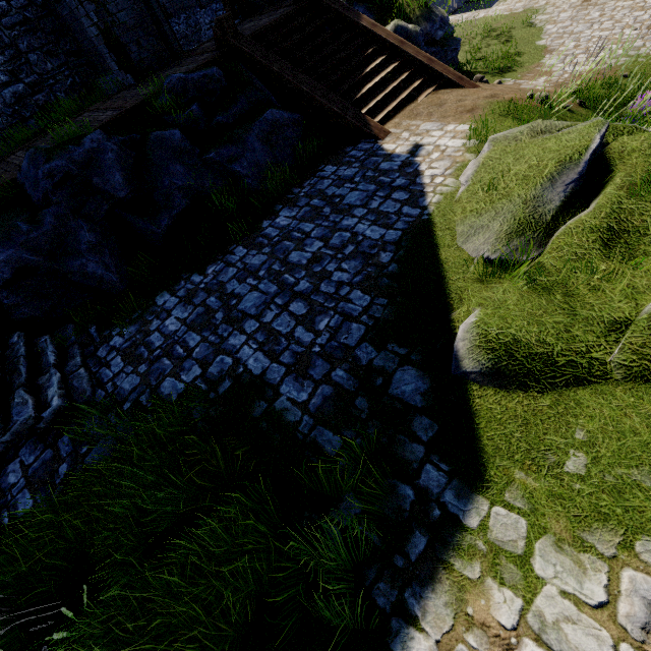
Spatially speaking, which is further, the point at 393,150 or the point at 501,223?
the point at 393,150

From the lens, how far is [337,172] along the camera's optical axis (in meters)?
6.80

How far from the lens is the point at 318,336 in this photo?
429cm

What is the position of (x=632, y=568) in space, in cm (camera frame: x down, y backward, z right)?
(159, -214, 201)

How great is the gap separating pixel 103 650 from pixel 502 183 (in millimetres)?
6605

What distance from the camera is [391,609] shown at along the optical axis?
7.94 feet

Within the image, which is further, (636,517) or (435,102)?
(435,102)

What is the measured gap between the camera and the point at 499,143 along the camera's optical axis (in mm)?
5250

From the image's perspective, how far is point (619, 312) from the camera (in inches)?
122

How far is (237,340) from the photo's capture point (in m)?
4.66

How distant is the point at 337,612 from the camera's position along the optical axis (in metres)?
2.52

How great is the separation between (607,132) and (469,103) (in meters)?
3.53

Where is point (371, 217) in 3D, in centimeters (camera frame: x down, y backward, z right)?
(-183, -550, 78)

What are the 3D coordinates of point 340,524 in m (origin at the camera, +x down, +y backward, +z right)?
(1.76, -2.88, 0.13)

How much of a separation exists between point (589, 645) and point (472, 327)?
7.85 ft

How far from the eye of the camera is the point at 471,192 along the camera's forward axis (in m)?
4.92

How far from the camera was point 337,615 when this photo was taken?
7.92 ft

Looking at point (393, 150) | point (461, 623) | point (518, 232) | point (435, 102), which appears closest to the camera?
point (461, 623)

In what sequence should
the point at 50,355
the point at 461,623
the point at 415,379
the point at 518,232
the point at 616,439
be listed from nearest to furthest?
the point at 461,623 → the point at 616,439 → the point at 415,379 → the point at 518,232 → the point at 50,355

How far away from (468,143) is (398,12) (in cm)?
642

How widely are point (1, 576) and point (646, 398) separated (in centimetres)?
624

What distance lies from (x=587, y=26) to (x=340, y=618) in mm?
19118

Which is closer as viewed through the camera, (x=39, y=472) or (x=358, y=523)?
(x=358, y=523)
